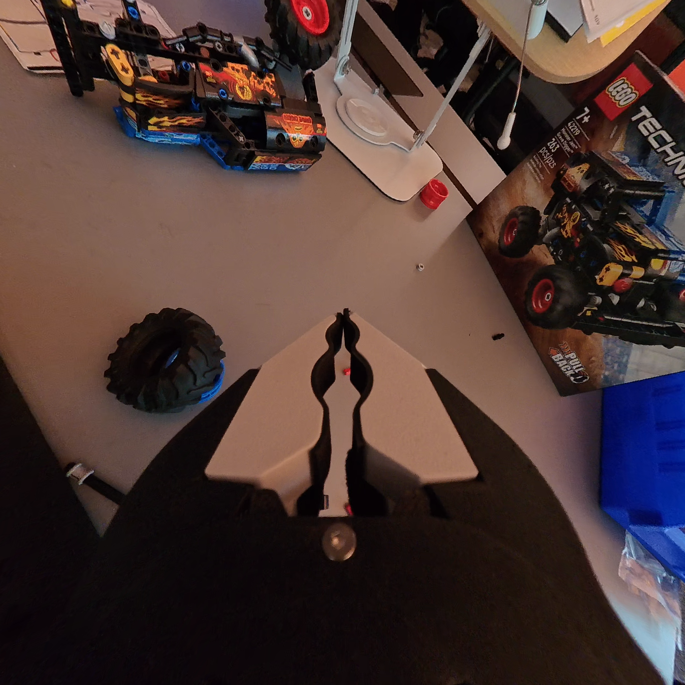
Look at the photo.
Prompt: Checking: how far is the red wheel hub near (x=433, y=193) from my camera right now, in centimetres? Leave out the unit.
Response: 35.7

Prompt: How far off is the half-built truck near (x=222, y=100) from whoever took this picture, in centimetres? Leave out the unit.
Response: 20.3

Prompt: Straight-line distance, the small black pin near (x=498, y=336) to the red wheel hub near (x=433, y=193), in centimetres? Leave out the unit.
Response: 19.2

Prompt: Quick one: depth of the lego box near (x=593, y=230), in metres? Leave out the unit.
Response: 0.283

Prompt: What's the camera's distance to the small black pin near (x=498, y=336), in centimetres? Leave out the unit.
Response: 32.2

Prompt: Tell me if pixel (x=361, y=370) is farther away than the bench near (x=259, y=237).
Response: no

